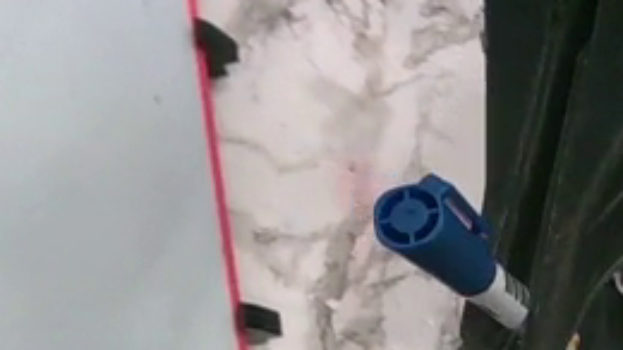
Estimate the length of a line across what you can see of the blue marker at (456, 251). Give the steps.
True span ≈ 1.3 cm
Opposite edges: (439, 279), (481, 215)
Span in the image = √((481 − 439)² + (279 − 215)²) = 77 px
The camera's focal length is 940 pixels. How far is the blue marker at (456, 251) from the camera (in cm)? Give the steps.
Depth = focal length × true span ÷ span in the image = 940 × 1.3 ÷ 77 = 15.9 cm
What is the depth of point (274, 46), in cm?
53.4
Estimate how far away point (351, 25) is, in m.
0.560
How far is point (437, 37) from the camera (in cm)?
58.6
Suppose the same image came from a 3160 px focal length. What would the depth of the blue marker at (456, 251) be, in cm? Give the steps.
Depth = focal length × true span ÷ span in the image = 3160 × 1.3 ÷ 77 = 53.4 cm
